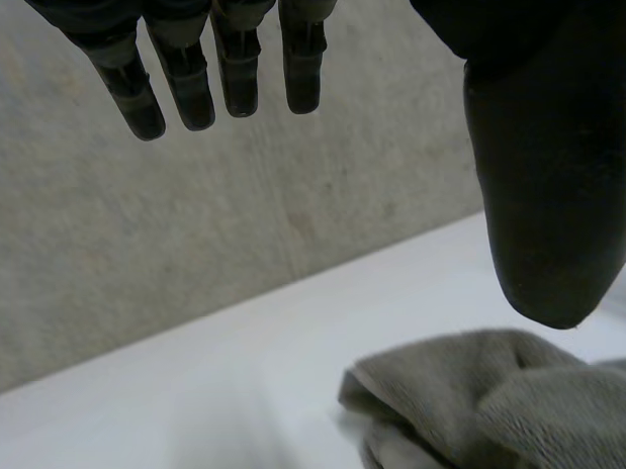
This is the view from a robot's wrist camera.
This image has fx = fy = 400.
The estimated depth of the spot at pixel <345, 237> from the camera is 75.5 centimetres.
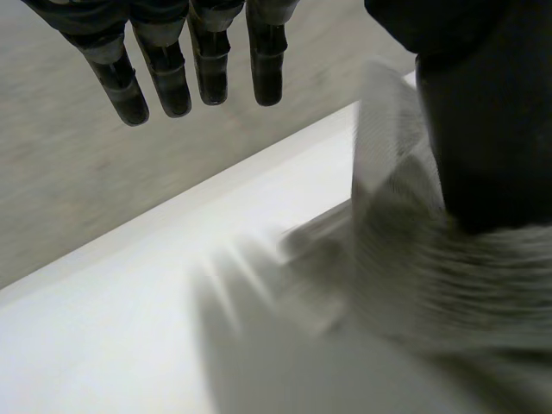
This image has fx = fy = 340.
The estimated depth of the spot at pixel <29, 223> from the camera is 53.1 centimetres.
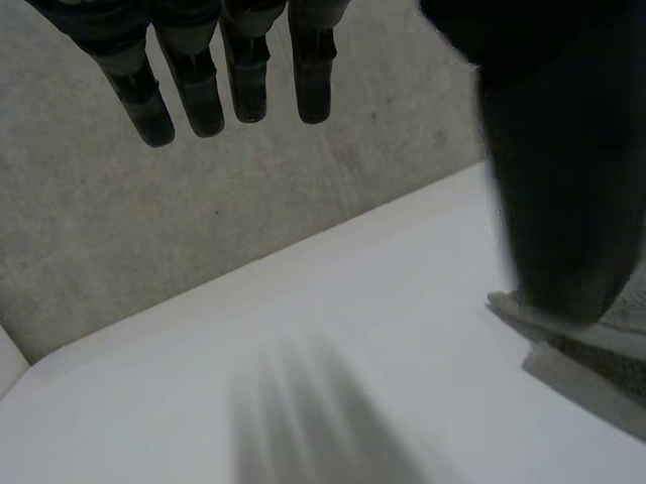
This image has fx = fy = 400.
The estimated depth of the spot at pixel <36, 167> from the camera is 56.7 centimetres.
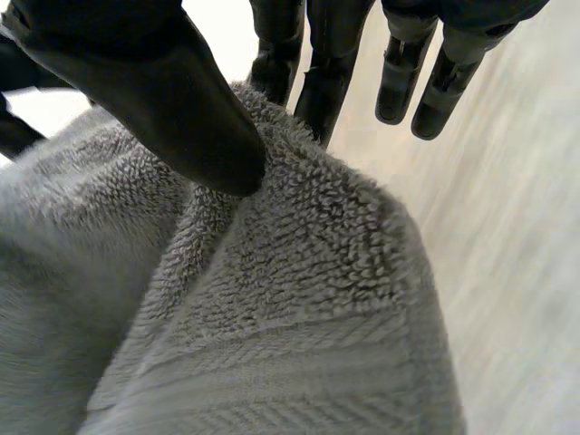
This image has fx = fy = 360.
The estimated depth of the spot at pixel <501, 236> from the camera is 51.7 centimetres.
